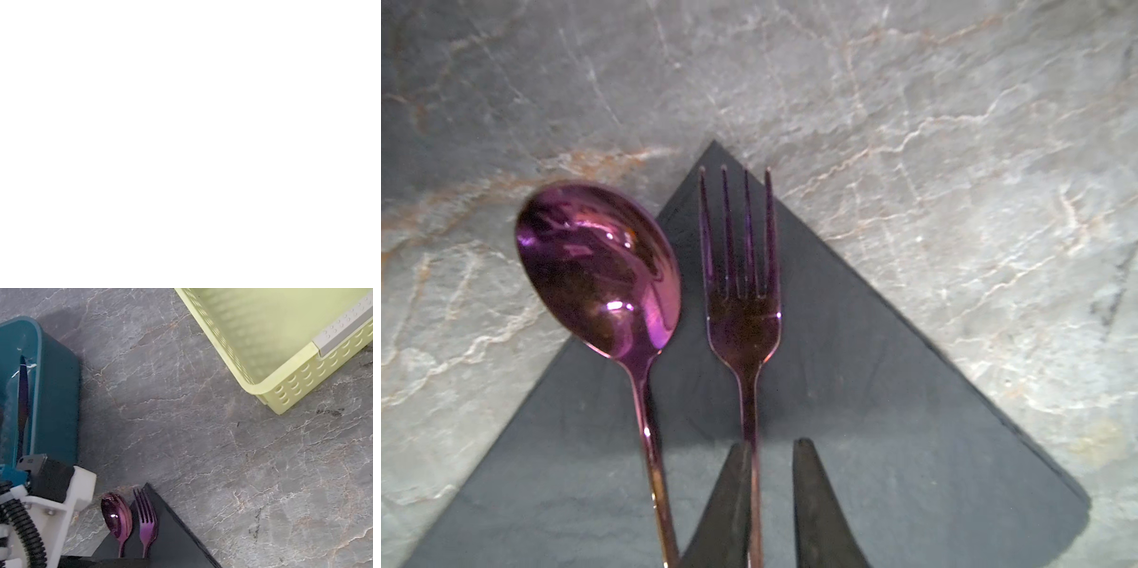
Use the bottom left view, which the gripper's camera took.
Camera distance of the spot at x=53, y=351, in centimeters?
~44.4 centimeters
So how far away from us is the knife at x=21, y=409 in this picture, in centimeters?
~51.3 centimeters
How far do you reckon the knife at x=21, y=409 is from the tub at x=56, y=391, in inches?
~4.3 inches
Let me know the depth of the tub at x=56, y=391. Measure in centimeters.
~43.4 centimeters
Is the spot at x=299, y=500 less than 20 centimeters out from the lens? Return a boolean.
false
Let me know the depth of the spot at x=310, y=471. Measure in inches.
~10.5 inches
